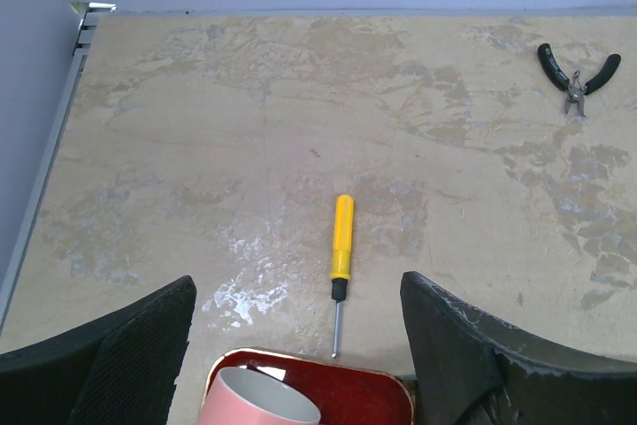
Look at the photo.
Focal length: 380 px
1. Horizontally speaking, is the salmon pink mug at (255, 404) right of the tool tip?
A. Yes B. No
B
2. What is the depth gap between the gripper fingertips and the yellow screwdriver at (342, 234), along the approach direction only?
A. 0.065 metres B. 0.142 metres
B
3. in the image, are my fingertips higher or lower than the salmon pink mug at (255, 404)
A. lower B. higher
B
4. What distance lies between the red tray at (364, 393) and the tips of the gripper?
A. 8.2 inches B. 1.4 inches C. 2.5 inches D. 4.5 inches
A
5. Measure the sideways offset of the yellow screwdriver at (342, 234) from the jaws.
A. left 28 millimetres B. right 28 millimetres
B
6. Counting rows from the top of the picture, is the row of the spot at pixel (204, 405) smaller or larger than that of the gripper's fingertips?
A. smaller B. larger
B
